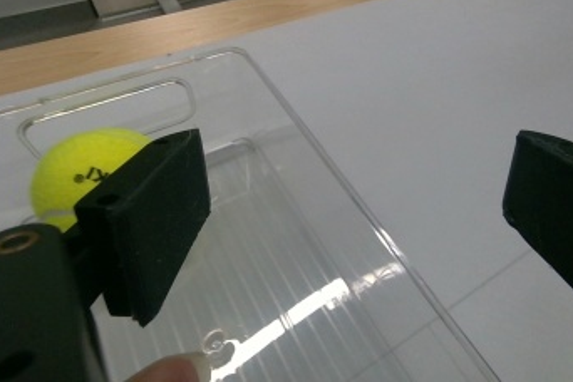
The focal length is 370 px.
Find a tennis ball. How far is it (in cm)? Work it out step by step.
Position in the image: (87, 156)
Opposite edges: (36, 213), (114, 128)
Size in pixels = √((114 − 36)² + (213 − 128)²) = 115 px
Physical size ≈ 5.0 cm
Distance from the camera = focal length × physical size / size in pixels = 370 × 5.0 / 115 = 16.1 cm
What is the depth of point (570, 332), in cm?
20.5
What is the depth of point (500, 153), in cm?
28.3
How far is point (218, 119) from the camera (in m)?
0.275
